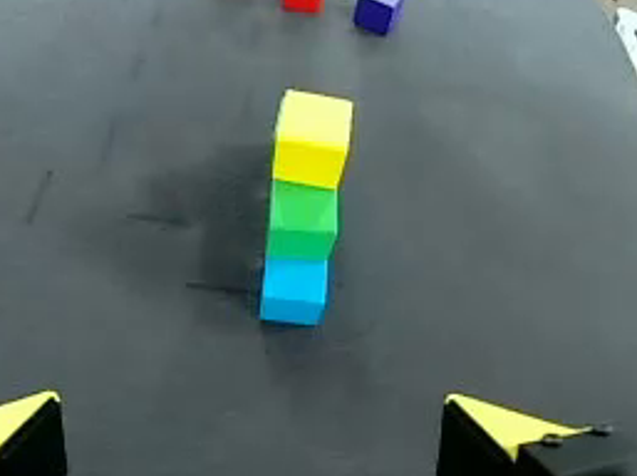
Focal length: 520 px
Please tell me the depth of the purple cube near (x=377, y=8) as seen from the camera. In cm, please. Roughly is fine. 38
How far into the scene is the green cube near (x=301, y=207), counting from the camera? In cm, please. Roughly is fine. 24
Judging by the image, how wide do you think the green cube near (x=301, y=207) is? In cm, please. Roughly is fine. 3
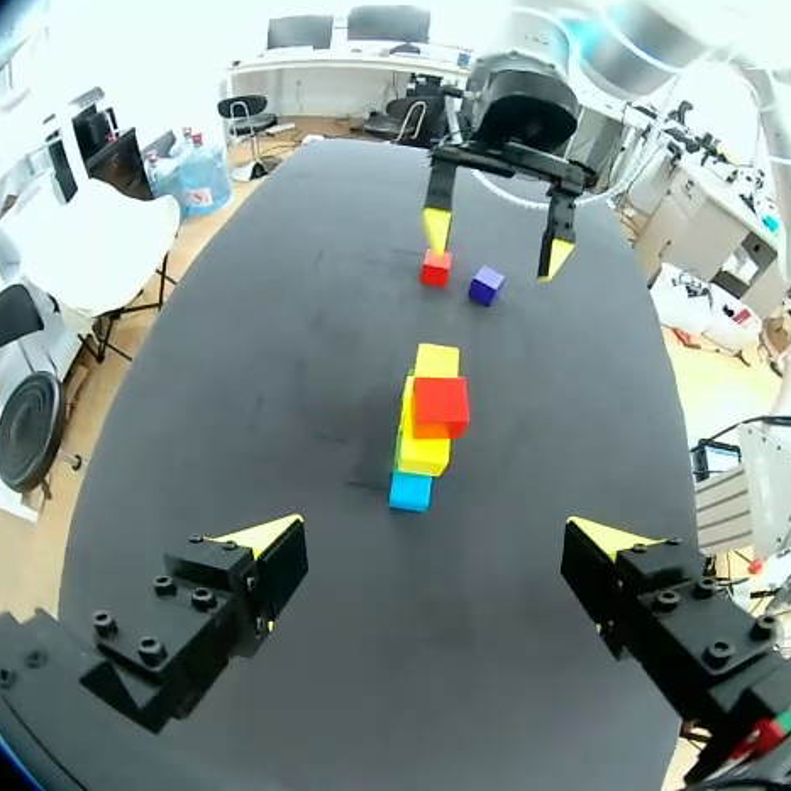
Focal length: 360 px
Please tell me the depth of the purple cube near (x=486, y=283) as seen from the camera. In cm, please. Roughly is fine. 39
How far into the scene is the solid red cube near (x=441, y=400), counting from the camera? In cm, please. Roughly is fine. 21
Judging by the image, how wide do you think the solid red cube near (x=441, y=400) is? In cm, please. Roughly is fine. 3
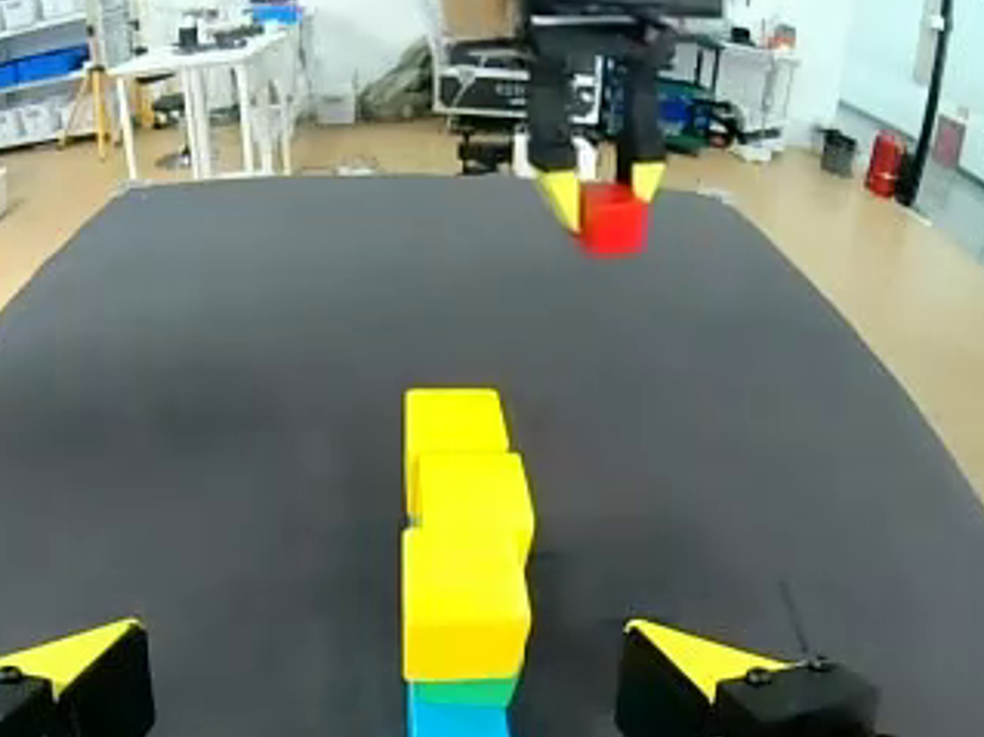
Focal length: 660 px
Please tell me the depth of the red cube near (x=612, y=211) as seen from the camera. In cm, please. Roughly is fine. 31
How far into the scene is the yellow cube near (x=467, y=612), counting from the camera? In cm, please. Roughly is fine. 15
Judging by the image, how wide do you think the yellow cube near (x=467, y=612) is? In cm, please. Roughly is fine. 3
